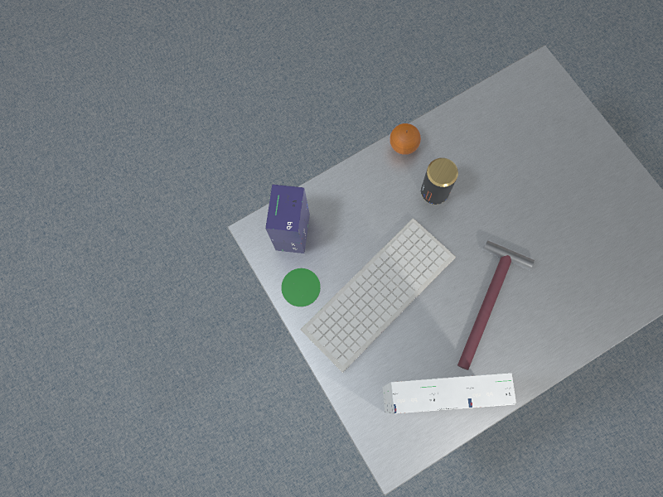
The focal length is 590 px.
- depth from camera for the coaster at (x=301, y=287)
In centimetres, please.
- 132 cm
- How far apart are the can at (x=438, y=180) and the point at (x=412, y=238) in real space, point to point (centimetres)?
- 15 cm
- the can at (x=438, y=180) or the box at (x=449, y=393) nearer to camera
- the box
